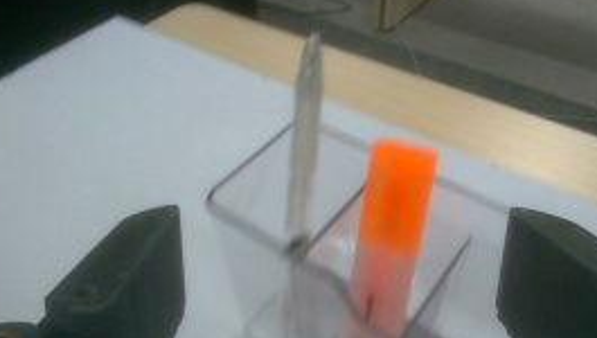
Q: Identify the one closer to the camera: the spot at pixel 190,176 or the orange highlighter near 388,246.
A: The orange highlighter near 388,246.
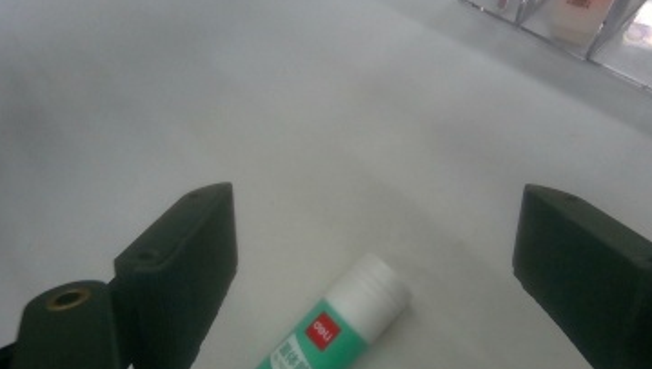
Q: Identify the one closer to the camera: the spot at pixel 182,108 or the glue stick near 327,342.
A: The glue stick near 327,342.
